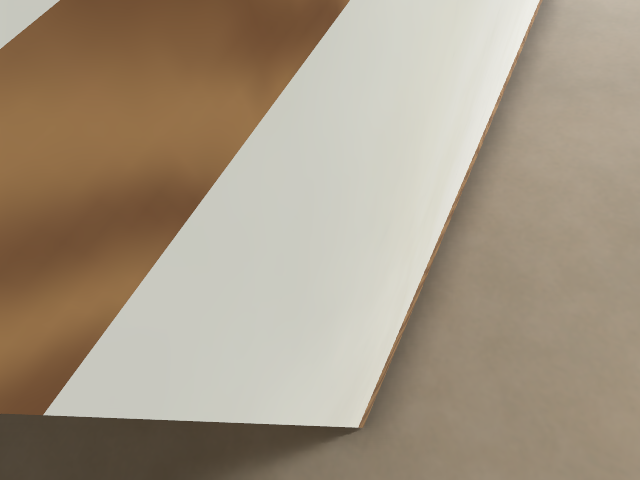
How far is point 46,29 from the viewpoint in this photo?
0.03 meters

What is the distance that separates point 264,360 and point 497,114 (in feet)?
2.20

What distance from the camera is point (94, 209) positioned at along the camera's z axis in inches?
1.67

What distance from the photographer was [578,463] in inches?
14.79

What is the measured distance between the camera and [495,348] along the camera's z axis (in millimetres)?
445

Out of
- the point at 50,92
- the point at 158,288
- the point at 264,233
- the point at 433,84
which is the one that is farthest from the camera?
the point at 433,84

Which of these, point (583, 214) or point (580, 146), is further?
point (580, 146)

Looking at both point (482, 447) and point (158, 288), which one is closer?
point (158, 288)

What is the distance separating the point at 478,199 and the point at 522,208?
0.207 ft

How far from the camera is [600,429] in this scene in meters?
0.39

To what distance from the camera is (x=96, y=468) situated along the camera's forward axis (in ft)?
1.55

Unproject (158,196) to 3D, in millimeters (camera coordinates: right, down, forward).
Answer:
(-23, -6, 50)

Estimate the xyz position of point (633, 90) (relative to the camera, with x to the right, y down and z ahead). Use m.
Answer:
(0.530, -0.253, 0.587)

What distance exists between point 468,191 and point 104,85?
58.7 centimetres

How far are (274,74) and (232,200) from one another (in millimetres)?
24

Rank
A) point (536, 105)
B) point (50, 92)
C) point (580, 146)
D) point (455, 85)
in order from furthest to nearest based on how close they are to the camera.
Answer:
1. point (536, 105)
2. point (580, 146)
3. point (455, 85)
4. point (50, 92)

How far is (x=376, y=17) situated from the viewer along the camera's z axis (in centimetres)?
9.1

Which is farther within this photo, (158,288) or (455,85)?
(455,85)

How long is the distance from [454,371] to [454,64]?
14.80 inches

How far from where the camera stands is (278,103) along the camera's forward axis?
6.7cm

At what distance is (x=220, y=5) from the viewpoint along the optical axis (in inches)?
1.90

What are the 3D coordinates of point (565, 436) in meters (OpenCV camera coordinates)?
(0.275, 0.220, 0.389)

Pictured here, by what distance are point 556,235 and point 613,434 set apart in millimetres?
249
